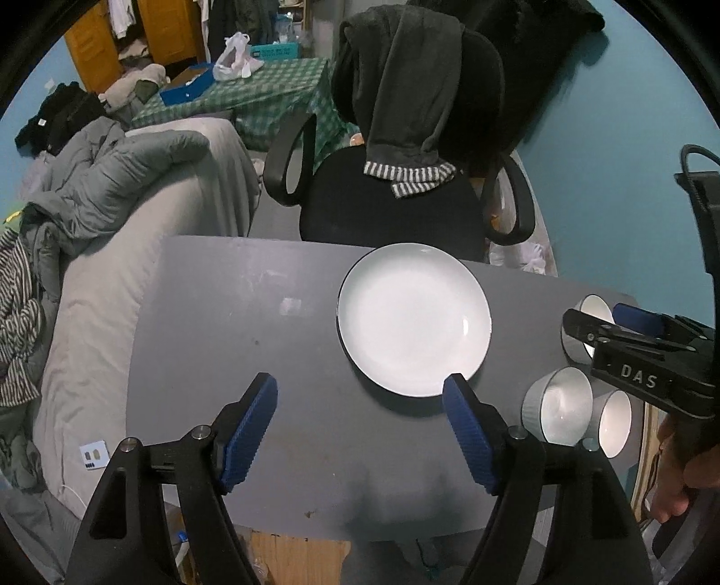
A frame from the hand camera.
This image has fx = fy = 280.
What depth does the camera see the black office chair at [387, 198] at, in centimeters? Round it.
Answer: Maybe 65 centimeters.
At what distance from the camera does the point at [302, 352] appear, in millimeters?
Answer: Looks like 306 millimeters.
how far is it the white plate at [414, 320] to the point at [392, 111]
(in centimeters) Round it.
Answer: That's roughly 59 centimeters.
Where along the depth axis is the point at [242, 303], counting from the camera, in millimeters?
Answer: It's about 314 millimeters away.
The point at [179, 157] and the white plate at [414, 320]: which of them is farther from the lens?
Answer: My answer is the point at [179, 157].
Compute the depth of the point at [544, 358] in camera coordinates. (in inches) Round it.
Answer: The point at [544, 358] sits about 13 inches away.
